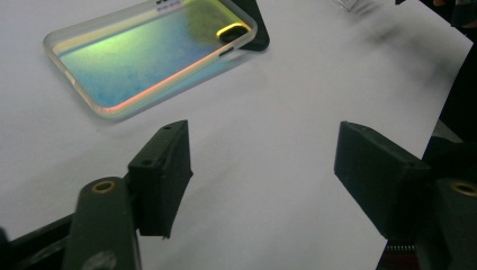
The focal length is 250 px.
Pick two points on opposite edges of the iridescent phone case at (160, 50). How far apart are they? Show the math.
Actual size ≈ 16.3 cm
Endpoints: (69, 80), (254, 21)
Apparent size = √((254 - 69)² + (80 - 21)²) = 194 px
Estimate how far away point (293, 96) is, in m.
0.222
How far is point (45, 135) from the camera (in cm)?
13.9
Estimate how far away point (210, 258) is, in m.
0.136
